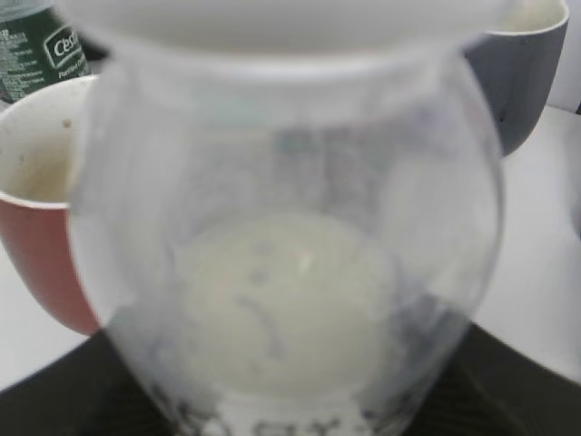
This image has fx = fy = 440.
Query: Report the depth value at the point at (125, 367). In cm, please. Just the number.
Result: 7.2
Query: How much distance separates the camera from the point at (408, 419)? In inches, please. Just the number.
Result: 3.4
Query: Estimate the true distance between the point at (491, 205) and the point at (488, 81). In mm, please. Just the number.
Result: 65
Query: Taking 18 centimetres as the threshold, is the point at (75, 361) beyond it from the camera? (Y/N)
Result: N
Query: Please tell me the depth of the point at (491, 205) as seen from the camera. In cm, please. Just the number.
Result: 23.9
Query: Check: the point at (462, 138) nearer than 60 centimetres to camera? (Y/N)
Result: Y
